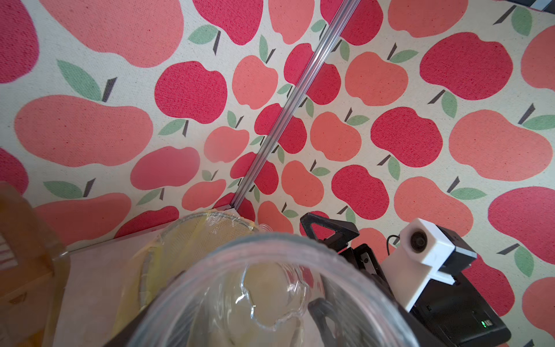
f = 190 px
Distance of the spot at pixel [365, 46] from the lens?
~627 mm
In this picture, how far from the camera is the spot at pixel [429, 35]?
~541 mm
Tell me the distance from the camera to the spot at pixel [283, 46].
~577 mm
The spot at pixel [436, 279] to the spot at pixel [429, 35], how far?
~649 mm
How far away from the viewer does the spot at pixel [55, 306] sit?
~189 mm
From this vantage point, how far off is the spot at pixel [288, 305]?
~71 mm
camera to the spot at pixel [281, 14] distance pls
~510 mm
